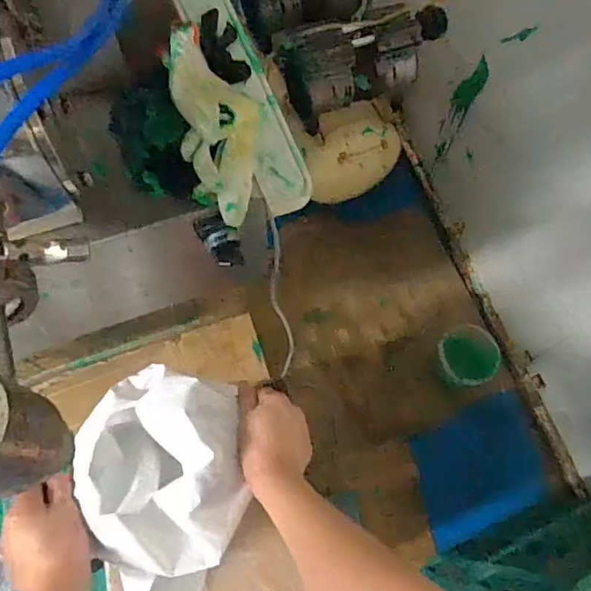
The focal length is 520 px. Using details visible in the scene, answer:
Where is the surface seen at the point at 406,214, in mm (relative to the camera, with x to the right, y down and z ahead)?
(289, -213, 1317)

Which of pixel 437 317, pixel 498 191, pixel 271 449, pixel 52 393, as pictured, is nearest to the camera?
pixel 271 449

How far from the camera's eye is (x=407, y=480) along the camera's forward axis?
1.113 meters

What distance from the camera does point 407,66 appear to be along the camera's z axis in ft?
3.355

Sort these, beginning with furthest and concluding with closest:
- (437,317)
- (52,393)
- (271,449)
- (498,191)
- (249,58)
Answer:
(437,317), (498,191), (52,393), (249,58), (271,449)

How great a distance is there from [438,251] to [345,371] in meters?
0.389

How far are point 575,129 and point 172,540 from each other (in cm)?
90.2

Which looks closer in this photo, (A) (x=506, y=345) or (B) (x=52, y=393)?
(B) (x=52, y=393)

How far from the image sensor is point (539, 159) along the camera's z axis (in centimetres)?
101.7

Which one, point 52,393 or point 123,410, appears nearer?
point 123,410

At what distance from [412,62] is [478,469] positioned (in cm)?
93.9

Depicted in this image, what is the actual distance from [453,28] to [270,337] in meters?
0.753

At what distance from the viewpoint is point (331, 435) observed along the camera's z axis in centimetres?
123.7

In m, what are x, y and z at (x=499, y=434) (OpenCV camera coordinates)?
(0.489, 0.327, 1.239)

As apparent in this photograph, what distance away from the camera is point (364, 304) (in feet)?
4.375

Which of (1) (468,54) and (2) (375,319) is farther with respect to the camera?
(2) (375,319)

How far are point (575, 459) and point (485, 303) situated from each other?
39.3 cm

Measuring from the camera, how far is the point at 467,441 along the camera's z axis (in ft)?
4.159

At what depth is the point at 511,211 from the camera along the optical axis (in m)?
1.138

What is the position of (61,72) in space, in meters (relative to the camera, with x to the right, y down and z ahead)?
(-0.109, -0.105, 0.242)

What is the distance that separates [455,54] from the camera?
108.4 centimetres

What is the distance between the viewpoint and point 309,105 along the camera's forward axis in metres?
1.018

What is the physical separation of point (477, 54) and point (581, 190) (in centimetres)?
36.1
